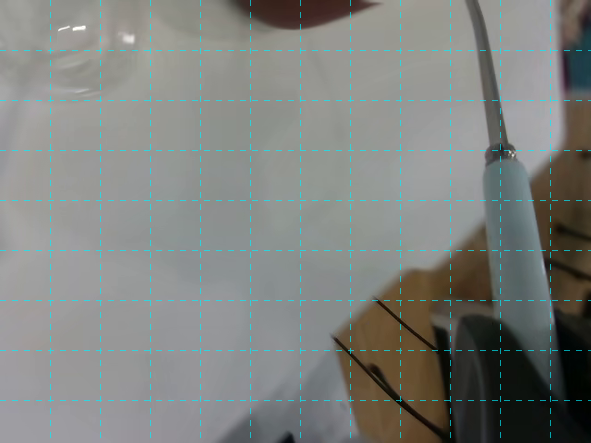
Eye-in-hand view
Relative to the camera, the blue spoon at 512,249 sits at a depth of twelve centimetres.
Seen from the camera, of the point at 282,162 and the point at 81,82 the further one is the point at 282,162.
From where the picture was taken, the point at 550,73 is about seventy-four centimetres away.
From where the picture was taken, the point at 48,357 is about twenty-nine centimetres away.
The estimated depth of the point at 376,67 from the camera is forty-seven centimetres.
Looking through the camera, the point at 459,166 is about fifty-nine centimetres away.
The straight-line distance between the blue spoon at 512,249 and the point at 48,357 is twenty-five centimetres.
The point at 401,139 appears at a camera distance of fifty centimetres.
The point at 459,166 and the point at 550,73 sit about twenty-six centimetres from each other.
